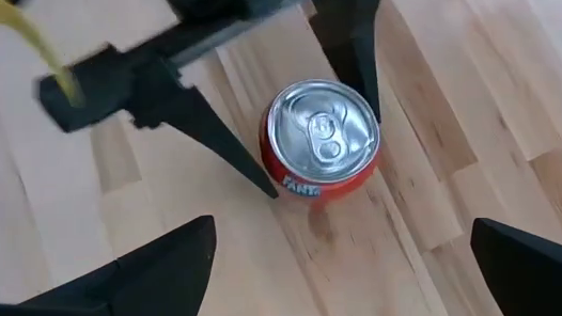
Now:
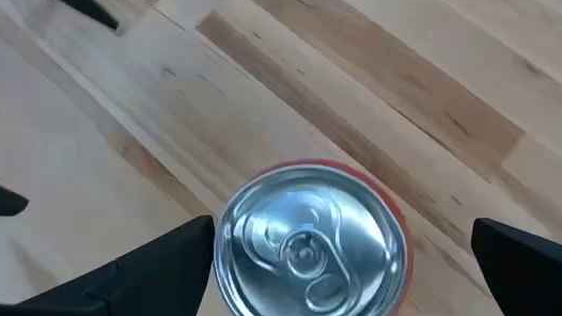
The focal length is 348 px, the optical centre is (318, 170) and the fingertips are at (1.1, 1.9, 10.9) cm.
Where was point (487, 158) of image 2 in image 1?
[445, 166]
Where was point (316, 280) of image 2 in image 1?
[325, 141]
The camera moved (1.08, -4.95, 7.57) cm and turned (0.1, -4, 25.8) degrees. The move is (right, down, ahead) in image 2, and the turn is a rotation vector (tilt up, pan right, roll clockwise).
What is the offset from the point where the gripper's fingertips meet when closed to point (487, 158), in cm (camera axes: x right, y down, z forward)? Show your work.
Same point in image 1: (445, 166)
Lens distortion: small
Corrected for the turn = (445, 166) rotated by (-0.1, 4, -25.8) degrees = (458, 105)
Parallax in y = 105 - 158 = -53 px
Pixels from centre = 105 - 170 = -65 px
Depth = (focal length * move down - pixels from centre * move ahead) / parallax = (348 * (-4.95) - (-65) * 7.57) / (-53) = (-1722.6 - (-492.05)) / (-53) = -1230.55 / (-53) = 23.2 cm
Right of the camera = (x - centre x) * depth / focal length = (487 - 318) * 23.2 / 348 = 11.3 cm
Down from the camera = (y - centre y) * depth / focal length = (158 - 170) * 23.2 / 348 = -0.8 cm
Offset = (right, down, depth) - fingertips = (11.3, -0.8, 23.2) - (1.1, 1.9, 10.9) = (10.2, -2.7, 12.3) cm
Between the fingers? no
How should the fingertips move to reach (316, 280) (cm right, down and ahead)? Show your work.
Same point in image 1: (325, 141)
Lens distortion: small
Corrected for the turn = (325, 141) rotated by (-0.1, 4, -25.8) degrees = (335, 136)
Parallax in y = 136 - 280 = -144 px
Pixels from centre = 136 - 170 = -34 px
Depth = (focal length * move down - pixels from centre * move ahead) / parallax = (348 * (-4.95) - (-34) * 7.57) / (-144) = (-1722.6 - (-257.38)) / (-144) = -1465.22 / (-144) = 10.2 cm
Right of the camera = (x - centre x) * depth / focal length = (316 - 318) * 10.2 / 348 = -0.1 cm
Down from the camera = (y - centre y) * depth / focal length = (280 - 170) * 10.2 / 348 = 3.2 cm
Offset = (right, down, depth) - fingertips = (-0.1, 3.2, 10.2) - (1.1, 1.9, 10.9) = (-1.2, 1.3, -0.7) cm
Between the fingers? yes
